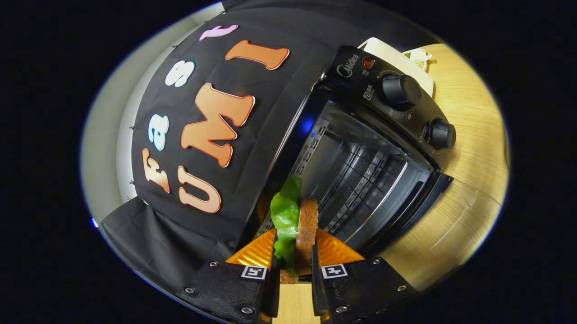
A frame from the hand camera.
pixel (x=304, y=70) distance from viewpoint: 16.9 inches
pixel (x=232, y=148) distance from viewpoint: 21.1 inches
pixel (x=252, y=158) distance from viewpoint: 21.7 inches
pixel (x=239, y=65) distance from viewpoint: 16.5 inches
